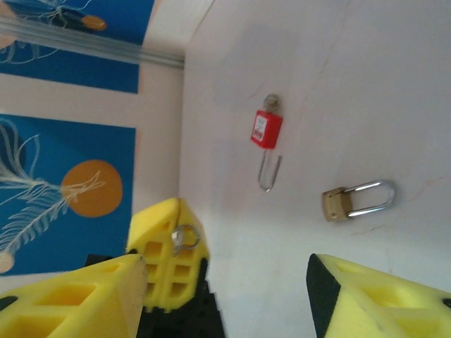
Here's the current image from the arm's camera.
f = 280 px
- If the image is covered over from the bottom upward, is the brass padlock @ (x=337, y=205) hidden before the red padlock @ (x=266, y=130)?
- Yes
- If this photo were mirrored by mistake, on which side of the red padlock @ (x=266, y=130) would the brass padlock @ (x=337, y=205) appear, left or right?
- Left
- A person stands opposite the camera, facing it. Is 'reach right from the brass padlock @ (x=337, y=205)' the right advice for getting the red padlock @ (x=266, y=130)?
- Yes
